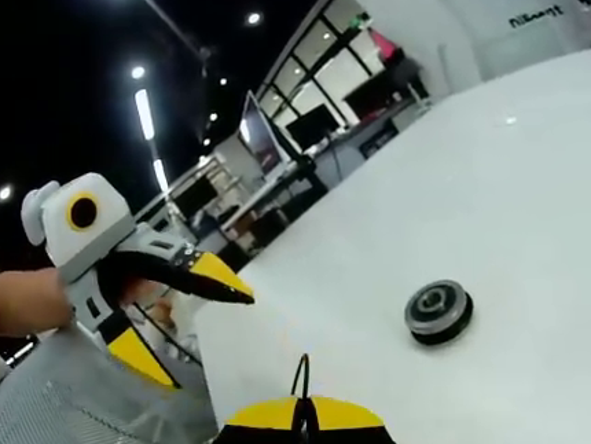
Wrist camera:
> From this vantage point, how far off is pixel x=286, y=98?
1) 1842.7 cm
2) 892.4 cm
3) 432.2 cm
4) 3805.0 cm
3)
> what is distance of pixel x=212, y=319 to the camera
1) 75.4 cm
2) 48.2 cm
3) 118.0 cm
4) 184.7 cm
2)
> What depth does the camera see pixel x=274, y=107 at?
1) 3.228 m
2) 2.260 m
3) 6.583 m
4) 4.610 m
4)
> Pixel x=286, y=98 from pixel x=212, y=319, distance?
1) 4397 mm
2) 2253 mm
1)
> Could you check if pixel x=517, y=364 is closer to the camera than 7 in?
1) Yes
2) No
1)
